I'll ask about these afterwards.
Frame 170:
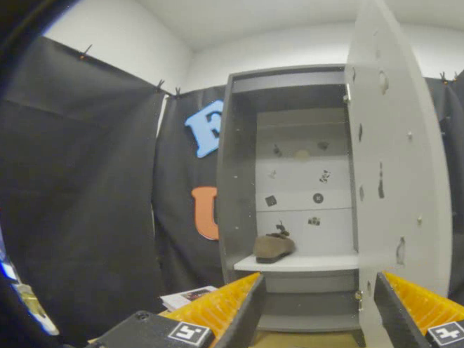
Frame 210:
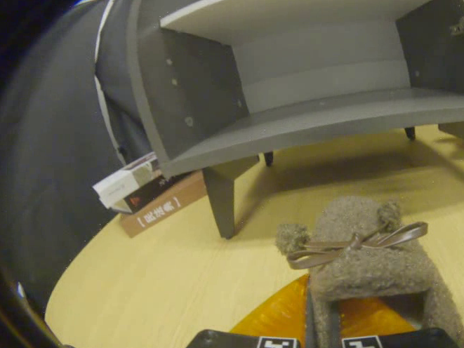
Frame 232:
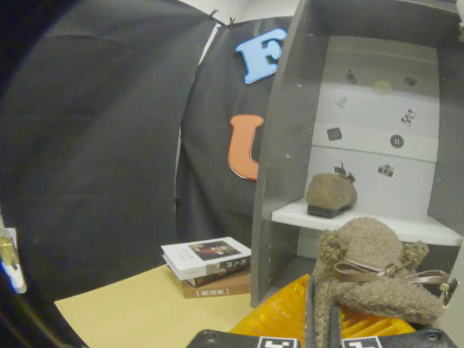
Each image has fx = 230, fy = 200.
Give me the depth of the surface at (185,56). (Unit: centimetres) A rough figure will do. Roughly 107 cm
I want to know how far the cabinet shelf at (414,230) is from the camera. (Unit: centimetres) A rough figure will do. Roughly 29 cm
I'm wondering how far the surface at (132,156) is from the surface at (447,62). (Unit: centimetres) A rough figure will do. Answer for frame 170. Roughly 228 cm
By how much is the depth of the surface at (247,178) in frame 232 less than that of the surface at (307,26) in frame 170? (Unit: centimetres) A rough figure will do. 79 cm
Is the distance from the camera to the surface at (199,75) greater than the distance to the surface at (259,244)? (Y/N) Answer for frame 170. Y
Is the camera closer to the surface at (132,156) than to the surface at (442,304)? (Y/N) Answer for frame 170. N
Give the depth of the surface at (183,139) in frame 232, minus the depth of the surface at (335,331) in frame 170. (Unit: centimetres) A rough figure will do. 60 cm
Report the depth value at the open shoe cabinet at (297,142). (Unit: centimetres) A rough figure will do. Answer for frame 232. Roughly 48 cm
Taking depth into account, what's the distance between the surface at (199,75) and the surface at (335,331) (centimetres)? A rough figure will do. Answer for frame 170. Roughly 238 cm
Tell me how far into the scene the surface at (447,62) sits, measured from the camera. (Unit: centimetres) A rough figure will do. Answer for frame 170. Roughly 96 cm
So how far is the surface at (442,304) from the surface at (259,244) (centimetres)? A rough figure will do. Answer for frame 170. Roughly 60 cm
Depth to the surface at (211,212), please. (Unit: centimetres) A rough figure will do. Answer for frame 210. Roughly 37 cm
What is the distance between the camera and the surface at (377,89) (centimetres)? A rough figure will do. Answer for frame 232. Roughly 51 cm
